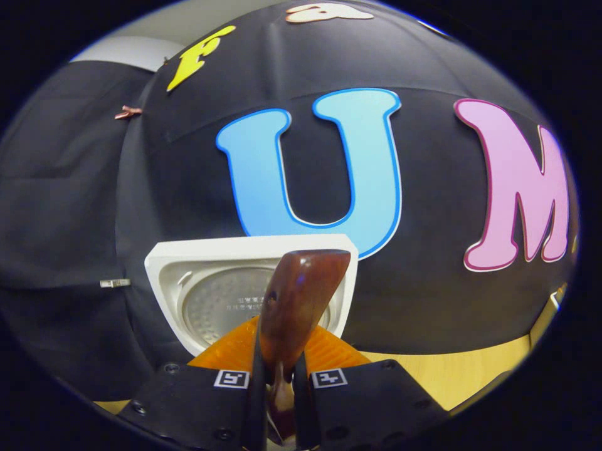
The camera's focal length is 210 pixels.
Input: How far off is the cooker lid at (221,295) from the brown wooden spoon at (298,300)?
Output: 14.8 cm
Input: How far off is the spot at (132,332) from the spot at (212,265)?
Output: 65.4 cm
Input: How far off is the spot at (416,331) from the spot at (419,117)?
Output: 42.8 cm
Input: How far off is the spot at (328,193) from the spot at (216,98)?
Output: 31.8 cm
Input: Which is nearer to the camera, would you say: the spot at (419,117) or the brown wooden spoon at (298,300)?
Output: the brown wooden spoon at (298,300)
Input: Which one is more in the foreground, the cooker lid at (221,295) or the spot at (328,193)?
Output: the cooker lid at (221,295)
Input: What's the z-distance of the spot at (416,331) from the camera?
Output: 31.5 cm
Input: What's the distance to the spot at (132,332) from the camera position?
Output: 41.2 cm
